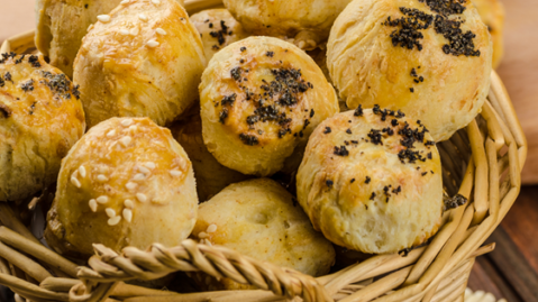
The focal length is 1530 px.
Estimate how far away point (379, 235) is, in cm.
37.6
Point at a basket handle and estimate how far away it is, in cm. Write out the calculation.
Location: (198, 262)
Endpoints: (79, 273), (331, 299)
Size in pixels = sqrt((331 - 79)^2 + (299 - 273)^2) = 253 px
Actual size ≈ 5.7 cm
Distance from the camera = focal length * actual size / size in pixels = 1530 * 5.7 / 253 = 34.5 cm
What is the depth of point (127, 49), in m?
0.389
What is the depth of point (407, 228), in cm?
37.6
